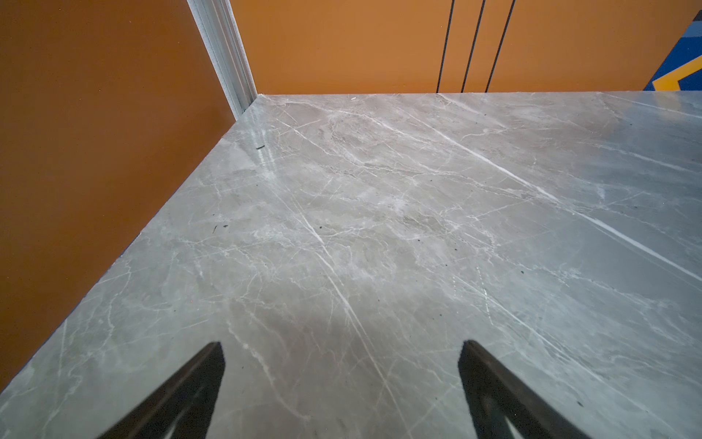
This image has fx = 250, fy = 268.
Q: What is the depth value of the spot at (181,202)?
a) 27 centimeters
b) 12 centimeters
A: a
Q: Say the depth of the spot at (150,75).
a) 20 centimeters
b) 30 centimeters
A: b
Q: how much behind the spot at (229,317) is the spot at (369,156)
a) 17 centimeters
b) 11 centimeters
c) 7 centimeters
d) 5 centimeters
A: b
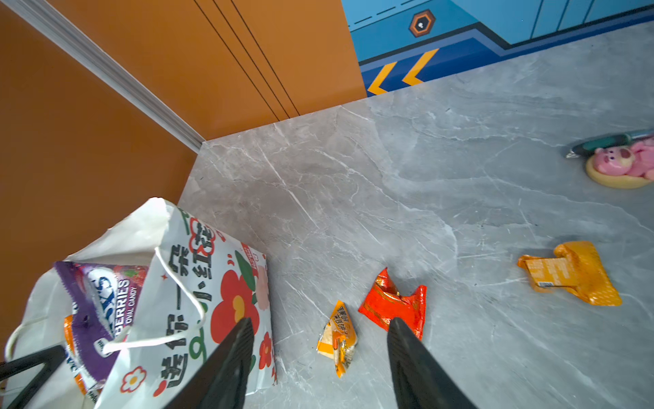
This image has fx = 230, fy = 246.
Q: What is the depth value of the spot at (182,57)?
a) 15 centimeters
b) 110 centimeters
c) 30 centimeters
d) 57 centimeters
A: d
Q: Say the depth of the spot at (325,307).
a) 153 centimeters
b) 39 centimeters
c) 78 centimeters
A: b
Q: how much behind the spot at (587,351) is the spot at (433,101)
a) 5 centimeters
b) 23 centimeters
c) 9 centimeters
d) 14 centimeters
A: b
